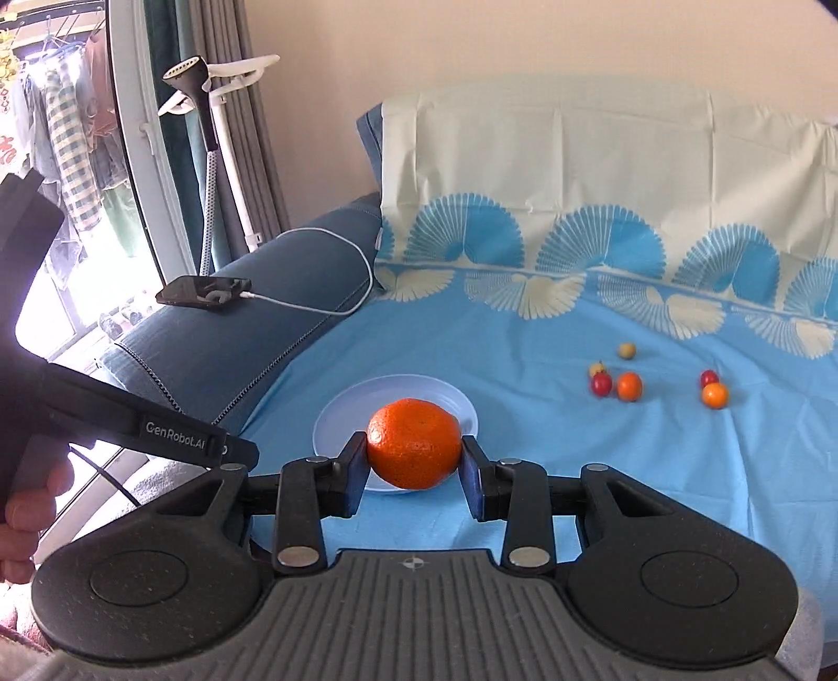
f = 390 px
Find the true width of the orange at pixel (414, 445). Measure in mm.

31 millimetres

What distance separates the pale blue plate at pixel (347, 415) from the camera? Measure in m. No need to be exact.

0.50 metres

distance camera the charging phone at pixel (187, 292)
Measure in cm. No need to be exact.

52 centimetres

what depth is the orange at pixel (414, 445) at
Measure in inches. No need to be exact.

5 inches

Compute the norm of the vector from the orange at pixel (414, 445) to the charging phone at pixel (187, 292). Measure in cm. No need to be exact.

54 centimetres

